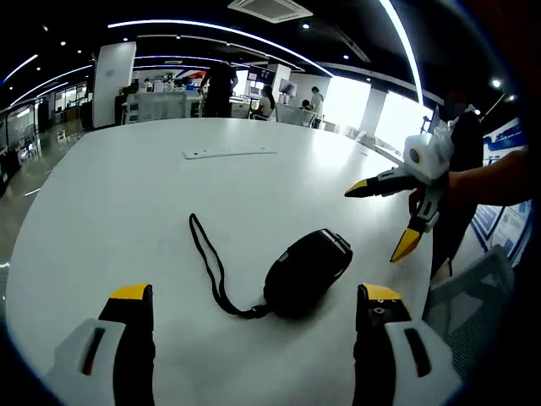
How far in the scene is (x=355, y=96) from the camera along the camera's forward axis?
4348 mm

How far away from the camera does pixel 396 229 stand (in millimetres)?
352

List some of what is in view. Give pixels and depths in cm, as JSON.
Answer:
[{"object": "tape measure", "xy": [308, 268], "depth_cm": 13.3}]

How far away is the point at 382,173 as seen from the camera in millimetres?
261

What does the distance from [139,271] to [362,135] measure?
5738mm

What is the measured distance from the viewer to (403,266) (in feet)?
0.817

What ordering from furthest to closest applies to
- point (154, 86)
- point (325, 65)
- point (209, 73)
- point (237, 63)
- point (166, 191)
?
point (237, 63), point (325, 65), point (154, 86), point (209, 73), point (166, 191)

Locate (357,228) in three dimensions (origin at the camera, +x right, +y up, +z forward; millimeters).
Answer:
(186, -43, 315)

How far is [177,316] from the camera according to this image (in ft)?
0.434

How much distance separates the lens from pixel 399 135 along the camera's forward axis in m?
3.727

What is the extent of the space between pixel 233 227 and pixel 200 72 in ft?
22.899

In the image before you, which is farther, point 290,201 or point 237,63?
point 237,63

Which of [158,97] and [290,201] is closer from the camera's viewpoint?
[290,201]

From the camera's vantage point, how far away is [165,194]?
27.5 cm

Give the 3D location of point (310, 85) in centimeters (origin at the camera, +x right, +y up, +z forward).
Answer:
(173.0, 447.4, 527.6)

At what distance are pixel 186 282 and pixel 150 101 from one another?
5.188 feet

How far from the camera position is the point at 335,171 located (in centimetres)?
57.4

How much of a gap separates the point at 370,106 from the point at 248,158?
18.894ft
